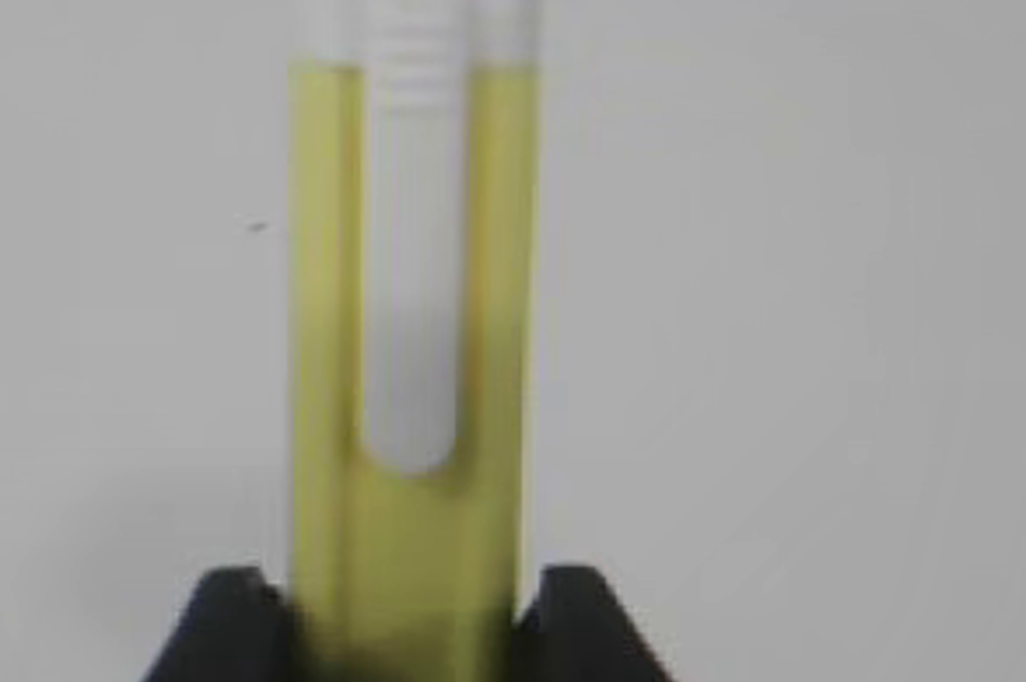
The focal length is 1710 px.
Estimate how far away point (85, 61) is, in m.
0.50
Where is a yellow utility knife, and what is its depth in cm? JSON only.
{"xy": [418, 71], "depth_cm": 9.8}
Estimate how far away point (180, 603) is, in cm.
36.4
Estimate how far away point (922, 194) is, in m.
0.47
